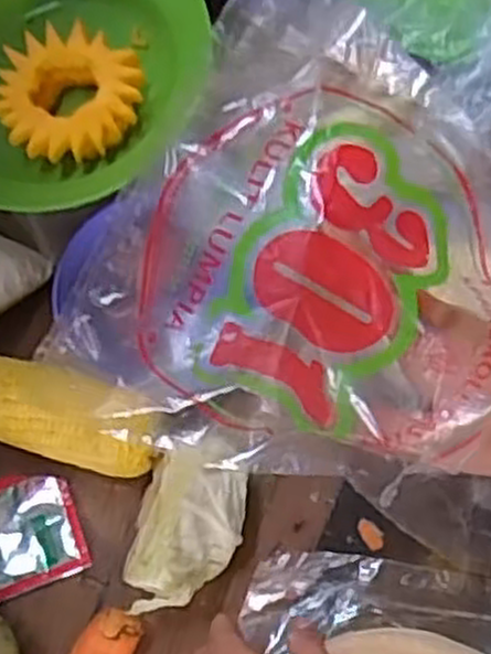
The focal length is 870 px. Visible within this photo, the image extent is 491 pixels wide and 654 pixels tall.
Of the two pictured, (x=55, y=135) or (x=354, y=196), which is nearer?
(x=354, y=196)

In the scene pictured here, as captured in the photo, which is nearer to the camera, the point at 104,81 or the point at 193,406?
the point at 193,406

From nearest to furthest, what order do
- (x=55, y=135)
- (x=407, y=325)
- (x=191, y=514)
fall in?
(x=407, y=325)
(x=191, y=514)
(x=55, y=135)

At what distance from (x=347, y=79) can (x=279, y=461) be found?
0.19 metres

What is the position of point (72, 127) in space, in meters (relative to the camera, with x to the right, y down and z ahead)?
(-0.115, -0.132, 0.616)

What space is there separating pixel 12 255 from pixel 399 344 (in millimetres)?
370

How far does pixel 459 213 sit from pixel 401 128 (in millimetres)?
49

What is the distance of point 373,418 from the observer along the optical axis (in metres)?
0.41

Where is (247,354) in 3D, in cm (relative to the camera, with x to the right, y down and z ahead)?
(0.1, 1.4, 41.9)

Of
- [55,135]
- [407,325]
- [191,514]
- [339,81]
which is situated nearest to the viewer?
[407,325]

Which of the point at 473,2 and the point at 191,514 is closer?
the point at 191,514

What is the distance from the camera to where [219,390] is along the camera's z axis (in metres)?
0.43

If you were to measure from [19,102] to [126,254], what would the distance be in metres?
0.24

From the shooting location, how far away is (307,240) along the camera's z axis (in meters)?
0.40

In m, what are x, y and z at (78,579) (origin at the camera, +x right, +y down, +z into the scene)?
(-0.116, 0.177, 0.601)

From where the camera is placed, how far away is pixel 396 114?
428mm

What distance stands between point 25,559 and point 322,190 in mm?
363

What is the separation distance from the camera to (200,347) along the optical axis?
42.3 cm

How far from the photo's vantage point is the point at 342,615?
0.55m

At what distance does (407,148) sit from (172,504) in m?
0.26

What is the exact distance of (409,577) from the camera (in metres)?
0.56

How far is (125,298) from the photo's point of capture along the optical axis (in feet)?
1.46

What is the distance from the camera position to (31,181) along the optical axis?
2.023 feet
